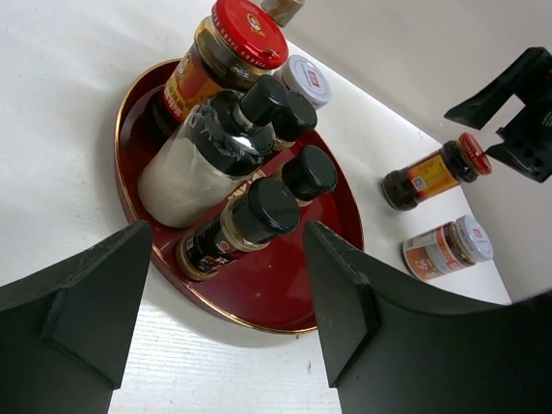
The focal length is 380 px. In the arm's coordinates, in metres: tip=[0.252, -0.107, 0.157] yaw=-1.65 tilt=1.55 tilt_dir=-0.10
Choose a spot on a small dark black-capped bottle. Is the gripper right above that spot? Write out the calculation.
Small dark black-capped bottle: pixel (261, 215)
Going straight down, the gripper lands at: (95, 325)
Error right in the image ~ 0.052 m
Error up in the image ~ 0.047 m
Image right, in the arm's axes = (cos(yaw), sin(yaw)) = (cos(-1.65), sin(-1.65)) = (-0.079, -0.997)
Image up, in the arm's axes = (-sin(yaw), cos(yaw)) = (0.997, -0.079)
Move = error right * image right + error up * image up = 0.052 * (-0.079, -0.997) + 0.047 * (0.997, -0.079) = (0.043, -0.056) m
New position = tip + move = (0.252, -0.107) + (0.043, -0.056) = (0.295, -0.163) m
Distance to move = sqrt(0.043**2 + (-0.056)**2) = 0.071 m
Lined up (within 0.02 m)? 0.071 >= 0.02, so no
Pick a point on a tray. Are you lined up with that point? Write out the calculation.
Tray: pixel (261, 292)
Going straight down, the gripper lands at: (95, 325)
Error right in the image ~ 0.135 m
Error up in the image ~ 0.053 m
Image right, in the arm's axes = (cos(yaw), sin(yaw)) = (cos(-1.65), sin(-1.65)) = (-0.079, -0.997)
Image up, in the arm's axes = (-sin(yaw), cos(yaw)) = (0.997, -0.079)
Move = error right * image right + error up * image up = 0.135 * (-0.079, -0.997) + 0.053 * (0.997, -0.079) = (0.042, -0.139) m
New position = tip + move = (0.252, -0.107) + (0.042, -0.139) = (0.294, -0.246) m
Distance to move = sqrt(0.042**2 + (-0.139)**2) = 0.145 m
Lined up (within 0.02 m)? 0.145 >= 0.02, so no
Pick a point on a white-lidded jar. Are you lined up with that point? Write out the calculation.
White-lidded jar: pixel (458, 244)
Going straight down, the gripper lands at: (95, 325)
Error right in the image ~ 0.390 m
Error up in the image ~ 0.149 m
Image right, in the arm's axes = (cos(yaw), sin(yaw)) = (cos(-1.65), sin(-1.65)) = (-0.079, -0.997)
Image up, in the arm's axes = (-sin(yaw), cos(yaw)) = (0.997, -0.079)
Move = error right * image right + error up * image up = 0.390 * (-0.079, -0.997) + 0.149 * (0.997, -0.079) = (0.118, -0.401) m
New position = tip + move = (0.252, -0.107) + (0.118, -0.401) = (0.370, -0.508) m
Distance to move = sqrt(0.118**2 + (-0.401)**2) = 0.418 m
Lined up (within 0.02 m)? 0.418 >= 0.02, so no
